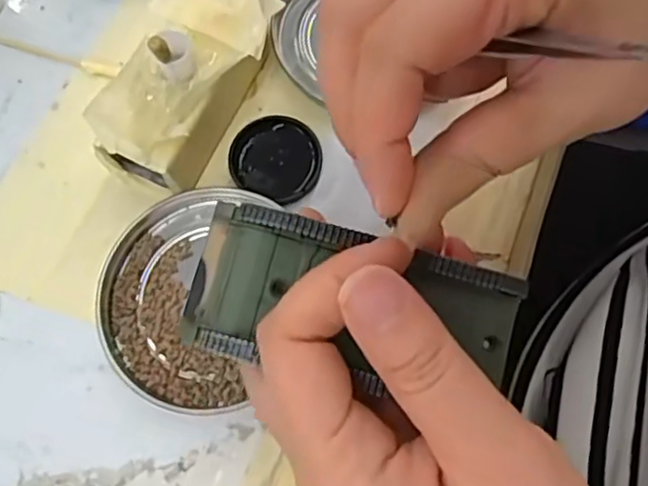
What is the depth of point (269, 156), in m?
0.263
